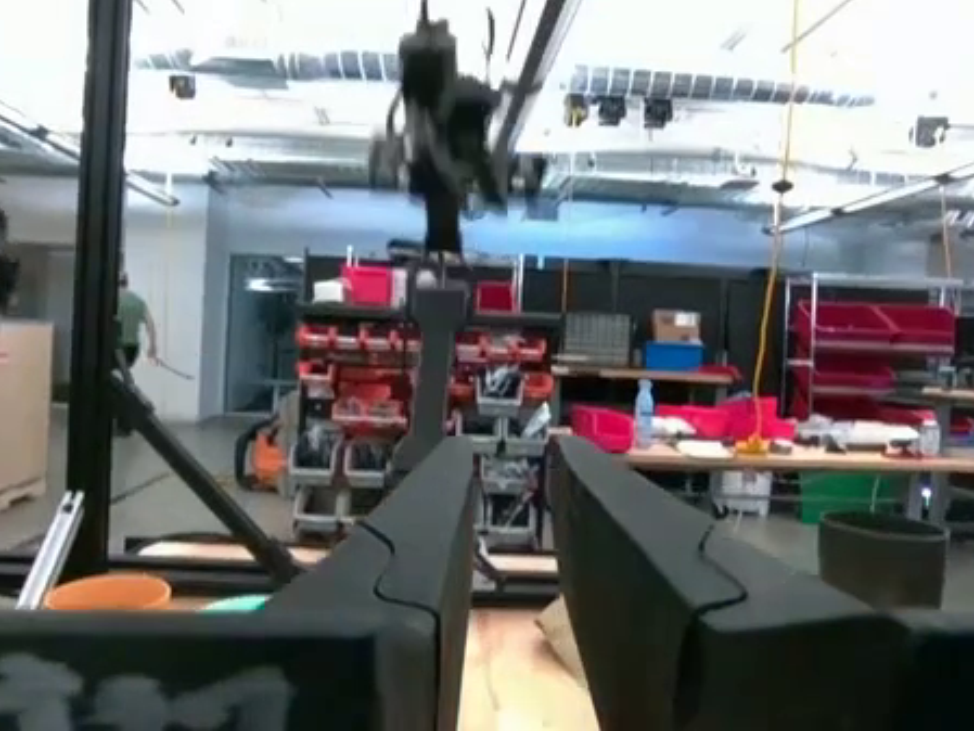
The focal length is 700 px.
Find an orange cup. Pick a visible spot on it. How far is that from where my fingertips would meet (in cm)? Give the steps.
Where the fingertips would meet: at (508, 463), depth ≈ 10.9 cm
Orange cup: at (113, 591), depth ≈ 49.5 cm
Ahead = object depth − fingertip depth = 49.5 − 10.9 = 38.6 cm
Right of the fingertips ≈ -24.3 cm
Down from the fingertips ≈ 15.8 cm
Distance = √(ahead² + right² + down²) = √(38.6² + (-24.3)² + 15.8²) = 48.3 cm
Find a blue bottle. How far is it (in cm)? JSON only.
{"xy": [643, 395], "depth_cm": 248.9}
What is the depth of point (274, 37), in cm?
400.0
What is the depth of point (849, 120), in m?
4.501
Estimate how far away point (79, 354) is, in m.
0.729
